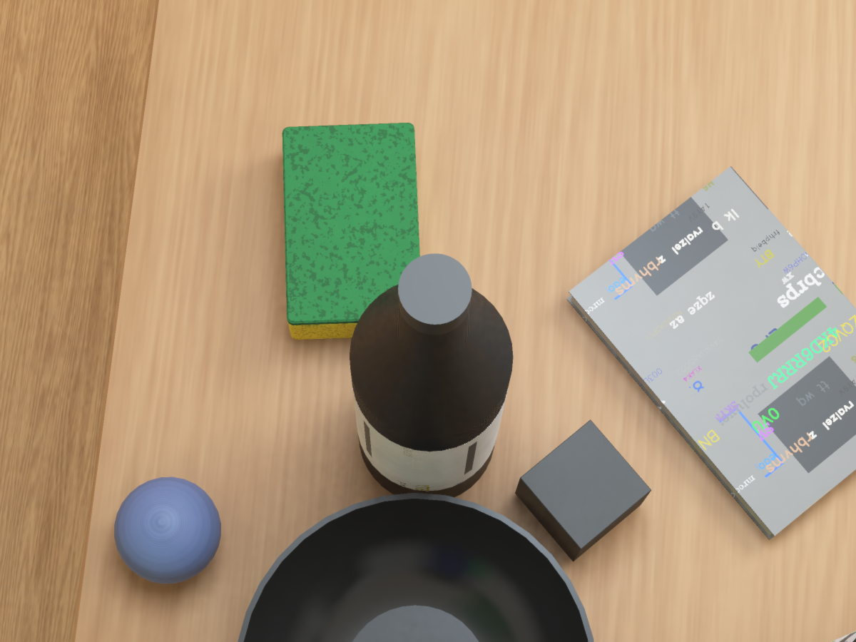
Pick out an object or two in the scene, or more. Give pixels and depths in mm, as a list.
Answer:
- block [581,490]: 1017 mm
- sponge [346,221]: 1065 mm

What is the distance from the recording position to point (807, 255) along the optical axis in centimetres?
108.6

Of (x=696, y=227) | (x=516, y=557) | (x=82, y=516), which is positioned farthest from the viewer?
(x=82, y=516)

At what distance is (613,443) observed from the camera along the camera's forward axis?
1074 mm

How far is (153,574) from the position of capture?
101.3 centimetres

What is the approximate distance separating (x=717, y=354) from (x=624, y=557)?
0.407 feet

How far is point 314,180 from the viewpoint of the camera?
107.1cm

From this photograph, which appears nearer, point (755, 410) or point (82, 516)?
point (755, 410)

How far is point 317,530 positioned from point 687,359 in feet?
0.750

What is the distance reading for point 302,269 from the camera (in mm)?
1057

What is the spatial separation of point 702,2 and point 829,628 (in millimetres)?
372

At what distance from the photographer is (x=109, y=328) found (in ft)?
5.608

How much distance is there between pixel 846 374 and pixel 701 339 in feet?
0.269

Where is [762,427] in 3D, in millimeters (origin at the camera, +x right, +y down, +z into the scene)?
(184, 59, 1061)

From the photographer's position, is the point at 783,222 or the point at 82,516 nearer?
the point at 783,222

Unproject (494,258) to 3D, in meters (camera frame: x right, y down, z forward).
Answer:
(0.038, -0.036, 1.101)

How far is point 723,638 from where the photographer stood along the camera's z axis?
1047 mm

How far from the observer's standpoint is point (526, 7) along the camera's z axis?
1.141m
